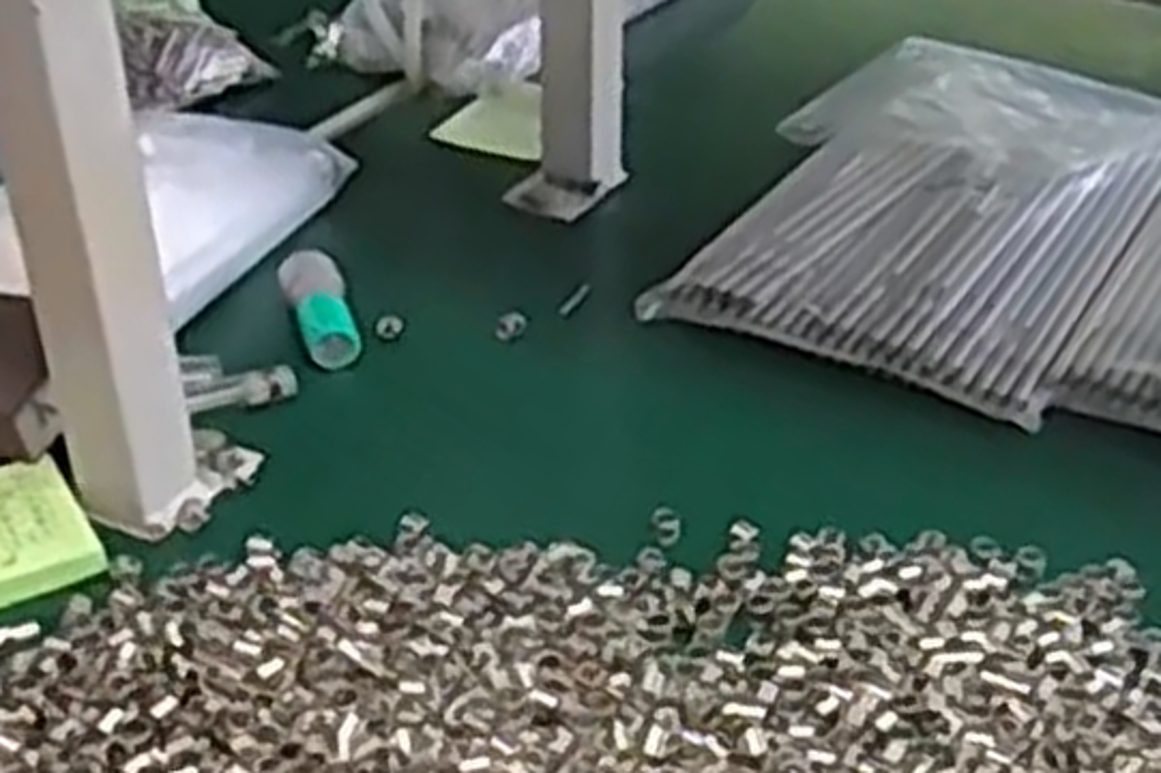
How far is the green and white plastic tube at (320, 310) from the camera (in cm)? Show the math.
Opposite edges: (300, 249), (346, 369)
Actual size ≈ 5.4 cm
Apparent size = sqrt((346 - 300)^2 + (369 - 249)^2) = 129 px
Focal length ≈ 1660 px
Depth = focal length * actual size / apparent size = 1660 * 5.4 / 129 = 69.5 cm
